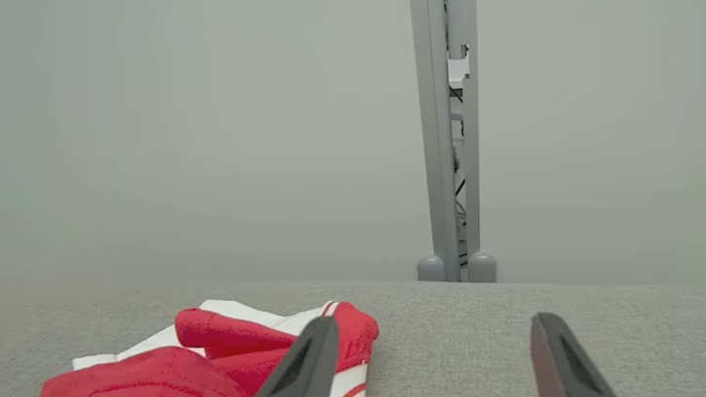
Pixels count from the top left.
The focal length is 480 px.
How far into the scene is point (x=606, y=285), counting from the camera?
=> 13.1 inches, roughly.
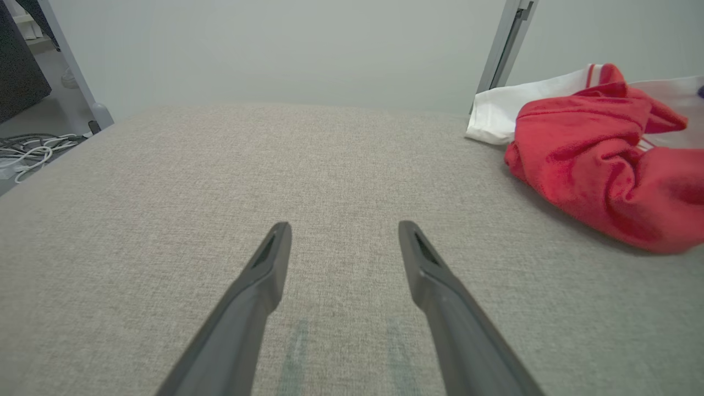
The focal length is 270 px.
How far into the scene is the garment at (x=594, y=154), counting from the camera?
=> 7.2 inches, roughly.
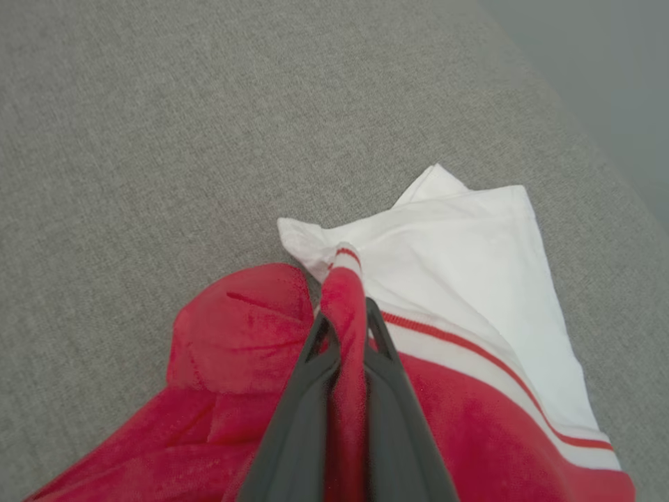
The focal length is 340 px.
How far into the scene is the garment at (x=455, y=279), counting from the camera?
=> 6.0 inches, roughly.
